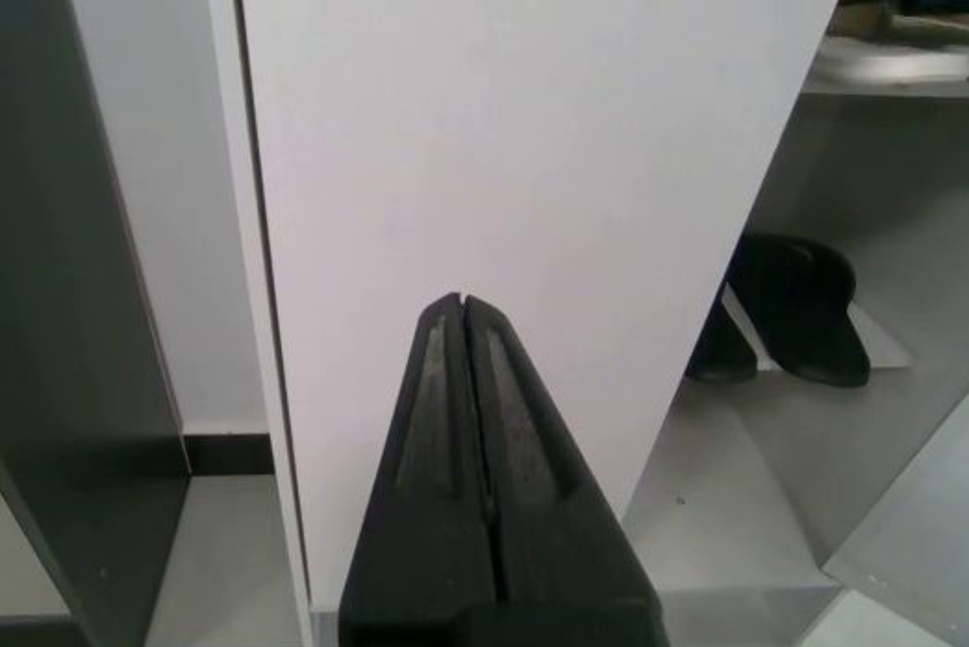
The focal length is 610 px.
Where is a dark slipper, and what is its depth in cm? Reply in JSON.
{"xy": [792, 277], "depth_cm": 55.1}
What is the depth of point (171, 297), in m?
0.690
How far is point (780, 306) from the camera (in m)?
0.526
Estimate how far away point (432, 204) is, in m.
0.319
